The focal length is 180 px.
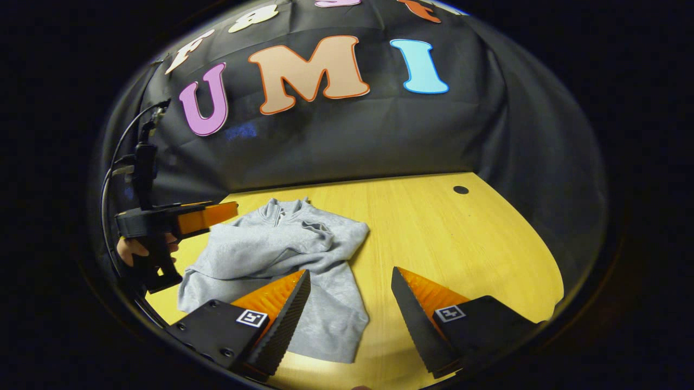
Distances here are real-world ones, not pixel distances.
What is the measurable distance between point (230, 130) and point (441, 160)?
82.3cm

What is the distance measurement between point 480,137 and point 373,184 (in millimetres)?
498

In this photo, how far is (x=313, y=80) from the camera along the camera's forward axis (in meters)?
0.430

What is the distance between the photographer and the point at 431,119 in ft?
1.615

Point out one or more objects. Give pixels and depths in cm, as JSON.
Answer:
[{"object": "yellow wooden desk", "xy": [433, 228], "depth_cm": 37.6}, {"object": "sweatshirt", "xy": [287, 260], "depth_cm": 28.8}]

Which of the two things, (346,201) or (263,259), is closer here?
(263,259)

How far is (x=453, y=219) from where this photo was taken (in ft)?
1.270

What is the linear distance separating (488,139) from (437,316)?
30.33 inches

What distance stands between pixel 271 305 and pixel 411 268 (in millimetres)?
278

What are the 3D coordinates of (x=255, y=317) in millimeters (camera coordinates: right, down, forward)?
(-48, 70, 60)

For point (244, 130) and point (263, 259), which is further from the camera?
point (244, 130)

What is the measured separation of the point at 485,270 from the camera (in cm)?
23.1

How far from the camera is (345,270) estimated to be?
290 mm

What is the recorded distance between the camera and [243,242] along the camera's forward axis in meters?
0.365

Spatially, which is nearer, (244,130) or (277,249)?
(277,249)

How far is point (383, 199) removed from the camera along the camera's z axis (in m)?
0.531

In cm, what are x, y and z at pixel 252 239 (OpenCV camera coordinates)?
(-24.1, 11.6, 38.3)

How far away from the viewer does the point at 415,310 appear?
82 millimetres
